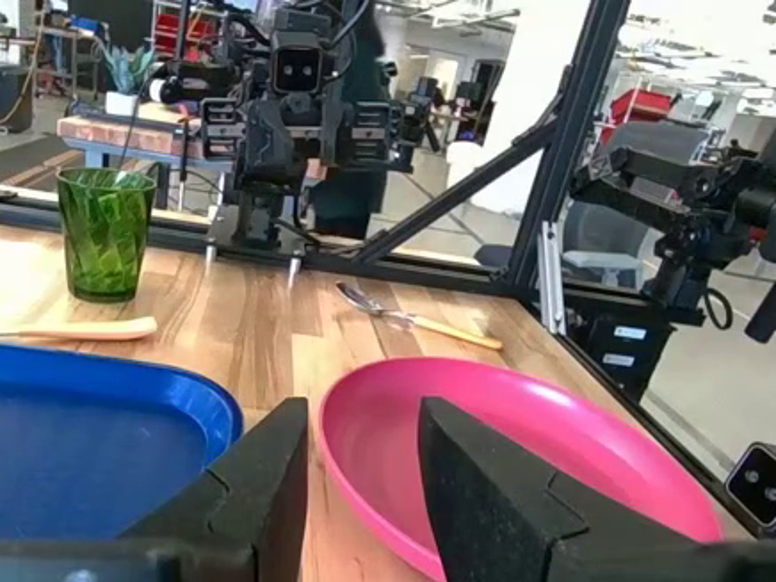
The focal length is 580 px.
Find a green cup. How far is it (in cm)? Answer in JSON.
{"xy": [105, 194], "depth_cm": 51.6}
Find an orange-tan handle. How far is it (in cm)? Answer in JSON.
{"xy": [422, 321], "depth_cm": 64.4}
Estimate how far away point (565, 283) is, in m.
0.83
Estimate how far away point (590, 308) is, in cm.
80.1
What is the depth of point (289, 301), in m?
0.65
